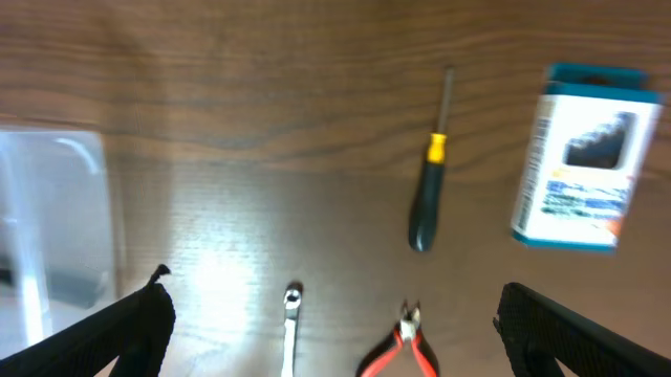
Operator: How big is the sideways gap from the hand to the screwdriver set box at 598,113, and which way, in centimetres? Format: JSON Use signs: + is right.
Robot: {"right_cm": 20}
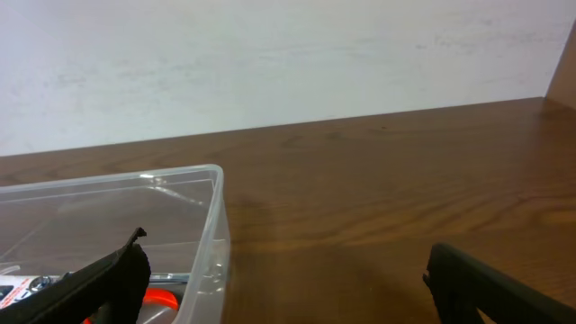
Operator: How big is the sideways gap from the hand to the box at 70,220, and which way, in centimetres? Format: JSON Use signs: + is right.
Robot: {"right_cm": -24}
